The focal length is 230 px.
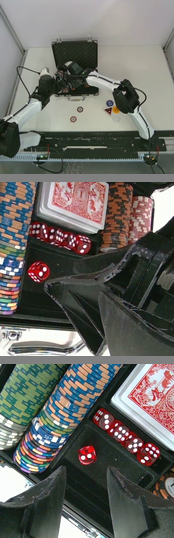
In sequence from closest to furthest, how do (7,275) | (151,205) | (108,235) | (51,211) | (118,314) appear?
(118,314) → (7,275) → (51,211) → (108,235) → (151,205)

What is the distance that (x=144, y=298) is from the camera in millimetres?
135

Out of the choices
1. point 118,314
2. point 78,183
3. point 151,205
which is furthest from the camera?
point 151,205

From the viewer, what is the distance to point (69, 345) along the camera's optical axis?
0.981ft

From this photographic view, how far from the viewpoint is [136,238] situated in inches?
13.05

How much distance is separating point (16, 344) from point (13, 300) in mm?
75

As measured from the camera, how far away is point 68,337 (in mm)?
299

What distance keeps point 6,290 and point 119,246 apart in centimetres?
15.9

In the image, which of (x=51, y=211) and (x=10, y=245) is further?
(x=51, y=211)

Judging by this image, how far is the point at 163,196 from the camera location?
459 millimetres

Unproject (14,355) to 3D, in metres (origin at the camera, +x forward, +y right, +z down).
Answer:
(0.241, -0.079, 0.094)

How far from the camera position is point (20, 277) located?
0.693ft

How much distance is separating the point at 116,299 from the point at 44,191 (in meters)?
0.169

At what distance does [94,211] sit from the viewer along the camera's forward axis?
29.4 cm

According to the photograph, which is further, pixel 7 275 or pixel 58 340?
pixel 58 340

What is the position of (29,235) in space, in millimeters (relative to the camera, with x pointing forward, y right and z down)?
(237, -60, -35)

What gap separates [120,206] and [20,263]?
0.161 meters

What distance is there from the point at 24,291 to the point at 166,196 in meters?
0.344

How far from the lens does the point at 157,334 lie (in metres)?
0.086

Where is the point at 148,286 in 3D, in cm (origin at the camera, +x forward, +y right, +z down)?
(12.9, 3.1, 0.9)

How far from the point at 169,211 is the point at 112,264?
358 millimetres

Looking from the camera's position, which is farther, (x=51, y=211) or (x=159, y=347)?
(x=51, y=211)

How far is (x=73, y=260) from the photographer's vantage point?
299 mm
